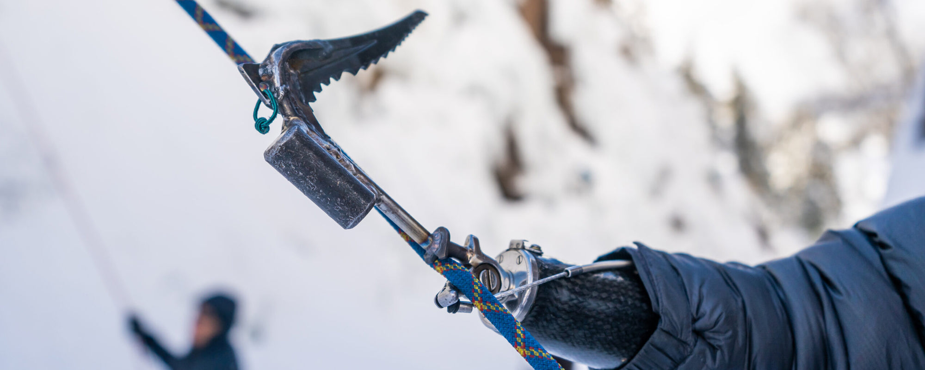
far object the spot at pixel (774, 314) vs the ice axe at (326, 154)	The spot at pixel (774, 314)
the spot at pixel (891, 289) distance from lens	55 cm
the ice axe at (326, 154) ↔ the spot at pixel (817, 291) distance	45 cm
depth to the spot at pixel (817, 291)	57 cm
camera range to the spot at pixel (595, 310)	54 cm
